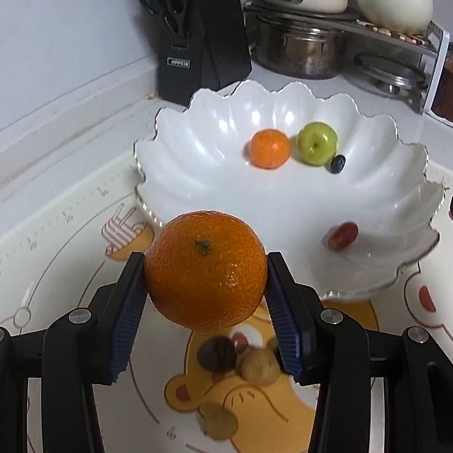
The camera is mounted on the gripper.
**Which way, left or right, would the red sauce jar travel in the picture if someone kicked it straight away from the black knife block at pixel (212, 60)?
Options: right | left**
right

**Someone told to hand over the left one of the red sauce jar and the large orange at pixel (204, 266), as seen in this photo, gives the red sauce jar. Was that wrong?
Options: no | yes**
yes

**In the OpenGL convention, where the camera looks down the negative z axis, which object has a z value nearer to zero, the large orange at pixel (204, 266) or the red sauce jar?
Options: the red sauce jar | the large orange**
the large orange

**Which of the red sauce jar or the large orange at pixel (204, 266) survives longer if the picture is cropped upward from its bottom?
Options: the large orange | the red sauce jar**
the red sauce jar

